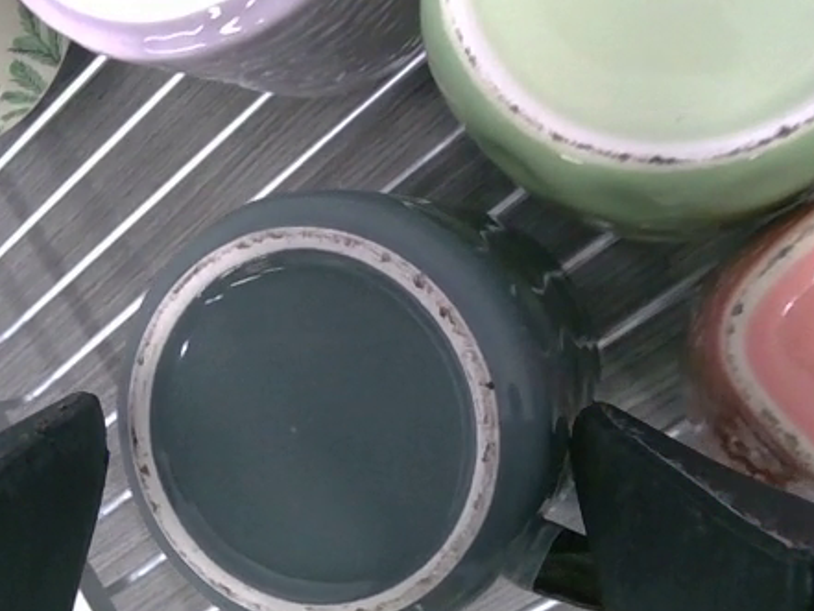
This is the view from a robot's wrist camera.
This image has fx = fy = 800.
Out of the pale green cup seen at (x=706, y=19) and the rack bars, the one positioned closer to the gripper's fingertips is the pale green cup.
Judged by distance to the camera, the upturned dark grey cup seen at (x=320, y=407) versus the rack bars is closer.
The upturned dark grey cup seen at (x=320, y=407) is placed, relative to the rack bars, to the right in this shot.
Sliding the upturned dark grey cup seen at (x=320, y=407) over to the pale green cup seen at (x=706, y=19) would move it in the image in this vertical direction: up.
